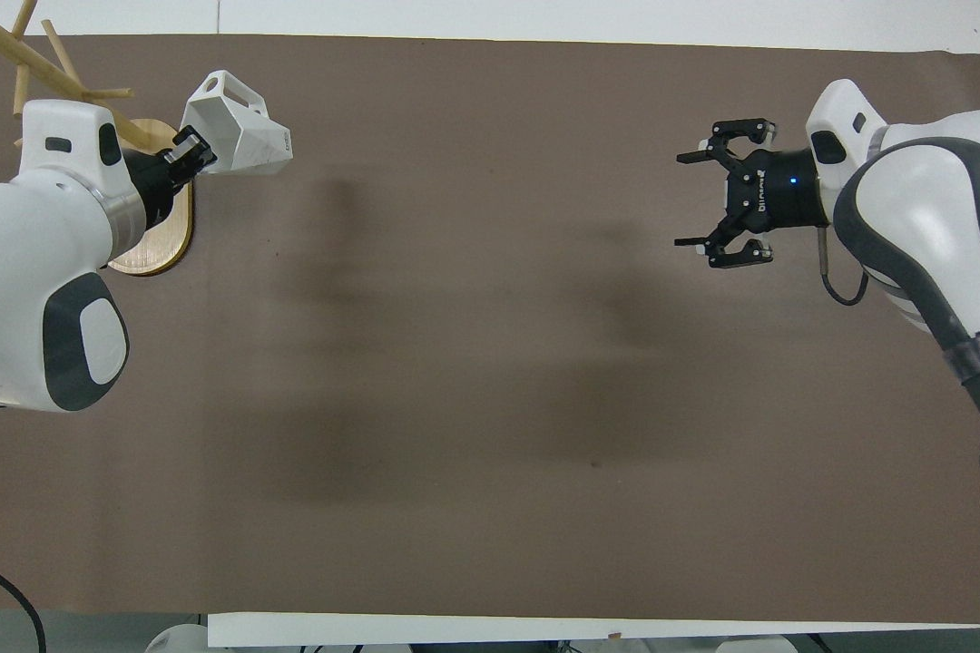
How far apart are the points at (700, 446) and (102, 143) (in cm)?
75.9
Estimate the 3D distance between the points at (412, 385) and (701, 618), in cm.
49.4
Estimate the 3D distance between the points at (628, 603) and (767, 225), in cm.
51.6
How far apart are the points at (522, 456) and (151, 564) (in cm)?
50.9
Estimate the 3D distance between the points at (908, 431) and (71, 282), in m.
0.981
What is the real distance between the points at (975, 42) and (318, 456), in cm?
110.4
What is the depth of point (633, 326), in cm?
85.0
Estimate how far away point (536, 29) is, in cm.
89.0
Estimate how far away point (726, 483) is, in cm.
83.9
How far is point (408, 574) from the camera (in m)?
0.818
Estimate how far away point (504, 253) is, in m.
0.862
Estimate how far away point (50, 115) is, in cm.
48.6
